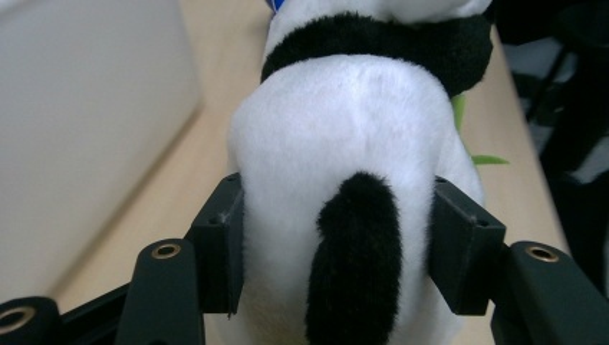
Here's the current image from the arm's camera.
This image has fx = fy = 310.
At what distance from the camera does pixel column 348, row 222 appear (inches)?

Around 2.9 in.

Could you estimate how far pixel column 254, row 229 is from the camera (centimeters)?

Around 8.6 cm.

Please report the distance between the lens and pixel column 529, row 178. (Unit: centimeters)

Around 25.3 cm.

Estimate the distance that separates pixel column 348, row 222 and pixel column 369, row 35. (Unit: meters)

Around 0.091 m.

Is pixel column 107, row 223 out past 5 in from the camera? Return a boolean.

True

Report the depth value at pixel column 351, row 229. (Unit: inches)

Around 2.8 in.

